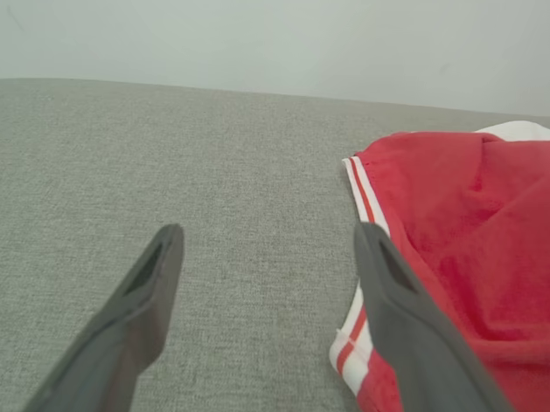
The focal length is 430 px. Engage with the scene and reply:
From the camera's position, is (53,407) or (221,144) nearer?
(53,407)

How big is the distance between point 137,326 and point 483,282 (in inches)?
6.89

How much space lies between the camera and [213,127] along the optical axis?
0.348 metres

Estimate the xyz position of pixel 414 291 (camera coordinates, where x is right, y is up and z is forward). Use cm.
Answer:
(2.9, -1.8, 8.8)

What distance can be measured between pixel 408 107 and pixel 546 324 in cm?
30.0

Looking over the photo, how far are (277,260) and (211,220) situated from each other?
0.049m

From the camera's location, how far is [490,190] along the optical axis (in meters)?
0.231

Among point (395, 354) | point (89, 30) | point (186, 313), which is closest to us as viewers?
point (395, 354)

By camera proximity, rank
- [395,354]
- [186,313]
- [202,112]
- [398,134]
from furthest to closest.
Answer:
1. [202,112]
2. [398,134]
3. [186,313]
4. [395,354]

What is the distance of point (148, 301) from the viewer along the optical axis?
83 millimetres

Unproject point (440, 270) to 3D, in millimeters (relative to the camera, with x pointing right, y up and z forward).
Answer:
(86, -34, 221)

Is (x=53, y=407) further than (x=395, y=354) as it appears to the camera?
No

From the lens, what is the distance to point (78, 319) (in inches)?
7.45

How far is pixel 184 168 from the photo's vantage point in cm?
29.1

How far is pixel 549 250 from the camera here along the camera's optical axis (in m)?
0.198

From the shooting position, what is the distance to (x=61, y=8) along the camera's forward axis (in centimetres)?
55.0

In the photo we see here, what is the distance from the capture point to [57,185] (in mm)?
264

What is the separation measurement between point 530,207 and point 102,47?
0.561 m

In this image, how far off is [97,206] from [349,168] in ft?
0.530

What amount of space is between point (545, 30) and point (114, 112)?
1.871 ft

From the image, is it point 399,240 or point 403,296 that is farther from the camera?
point 399,240

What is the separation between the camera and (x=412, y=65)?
1.974ft

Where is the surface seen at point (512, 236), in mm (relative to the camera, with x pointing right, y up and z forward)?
(115, -15, 206)
